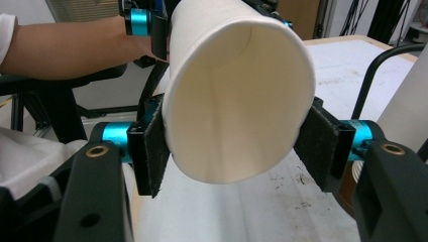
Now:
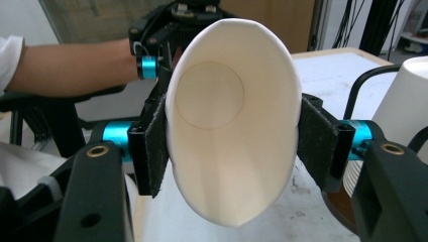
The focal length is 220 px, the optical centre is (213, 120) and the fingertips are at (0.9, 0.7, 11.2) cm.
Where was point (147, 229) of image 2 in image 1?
[145, 217]
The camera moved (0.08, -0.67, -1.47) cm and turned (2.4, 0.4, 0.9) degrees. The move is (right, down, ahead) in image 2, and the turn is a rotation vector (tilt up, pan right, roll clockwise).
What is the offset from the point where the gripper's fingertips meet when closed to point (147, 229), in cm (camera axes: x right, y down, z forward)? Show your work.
In image 1: (145, 217)
Lens distortion: small
Without the rotation = (145, 217) rotated by (-2.4, -0.4, -0.9) degrees = (144, 230)
Shift in x = 144 - 147 = -3 px, too small to triangulate
Depth ≈ 22.4 cm
Right of the camera = (x - centre x) * depth / focal length = (147 - 213) * 22.4 / 220 = -6.7 cm
Down from the camera = (y - centre y) * depth / focal length = (229 - 120) * 22.4 / 220 = 11.1 cm
Offset = (right, down, depth) - fingertips = (-6.7, 11.1, 22.4) - (0.9, 0.7, 11.2) = (-7.6, 10.4, 11.2) cm
Between the fingers? no
